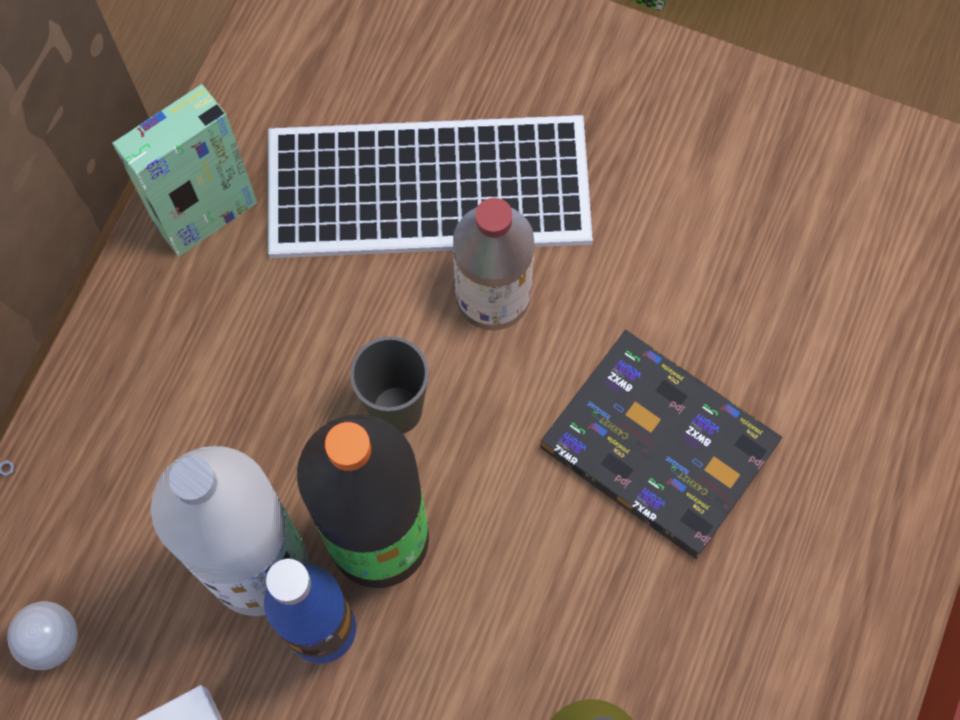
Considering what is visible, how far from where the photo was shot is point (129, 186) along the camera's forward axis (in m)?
2.32

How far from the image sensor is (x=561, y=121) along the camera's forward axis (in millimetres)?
1426

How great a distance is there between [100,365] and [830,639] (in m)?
0.69

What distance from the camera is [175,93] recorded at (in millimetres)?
2367

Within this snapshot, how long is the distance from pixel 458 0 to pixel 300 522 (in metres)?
0.55

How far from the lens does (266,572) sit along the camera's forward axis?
1157 mm

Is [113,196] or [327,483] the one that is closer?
[327,483]

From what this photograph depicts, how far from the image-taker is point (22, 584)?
4.268 feet

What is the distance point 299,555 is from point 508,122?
18.32 inches

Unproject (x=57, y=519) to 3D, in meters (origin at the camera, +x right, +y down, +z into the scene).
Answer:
(-0.373, 0.141, 1.319)

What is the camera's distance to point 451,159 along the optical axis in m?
1.41

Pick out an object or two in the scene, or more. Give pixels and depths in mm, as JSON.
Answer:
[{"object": "keyboard", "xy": [422, 183], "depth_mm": 1403}, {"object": "bottle", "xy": [493, 265], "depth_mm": 1244}]

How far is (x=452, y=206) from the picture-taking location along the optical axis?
4.577ft

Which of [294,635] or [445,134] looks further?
[445,134]

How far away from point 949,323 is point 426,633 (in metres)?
0.56

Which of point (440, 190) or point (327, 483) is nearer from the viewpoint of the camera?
point (327, 483)

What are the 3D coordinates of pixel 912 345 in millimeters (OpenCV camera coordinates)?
(395, -13, 1367)

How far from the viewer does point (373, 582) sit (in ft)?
4.17
